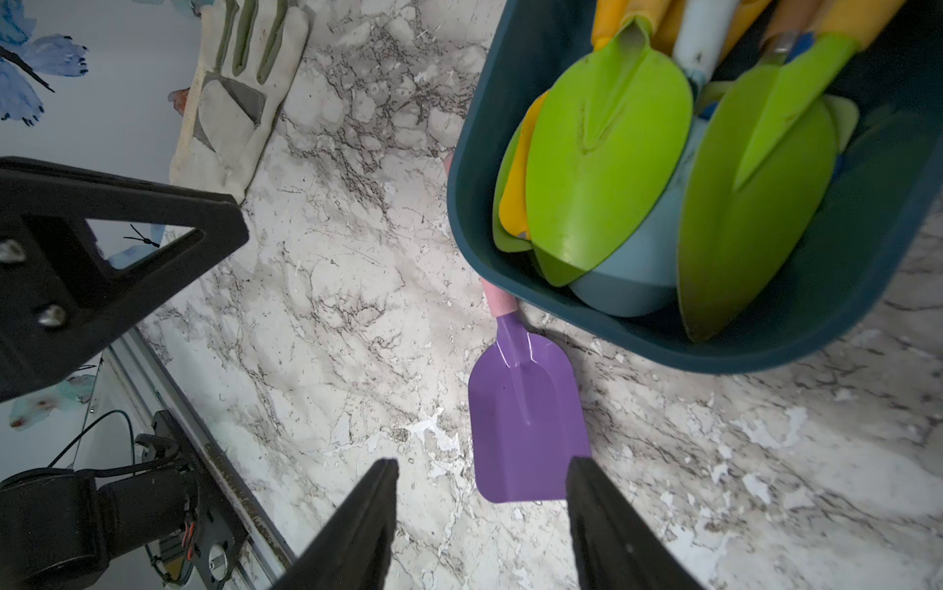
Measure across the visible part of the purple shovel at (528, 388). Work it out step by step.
True size ~ 6.7 cm
Opposite edges: (469, 394), (576, 384)
Size in pixels = sqrt((576 - 469)**2 + (394 - 384)**2) = 107 px
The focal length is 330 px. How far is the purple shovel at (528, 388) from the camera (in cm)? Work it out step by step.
Distance from the camera = focal length * true size / size in pixels = 330 * 6.7 / 107 = 20.7 cm
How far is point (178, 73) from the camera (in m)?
0.45
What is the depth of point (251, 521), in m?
0.32
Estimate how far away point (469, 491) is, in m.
0.22
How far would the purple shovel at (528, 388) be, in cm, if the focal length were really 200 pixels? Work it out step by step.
Distance from the camera = focal length * true size / size in pixels = 200 * 6.7 / 107 = 12.5 cm
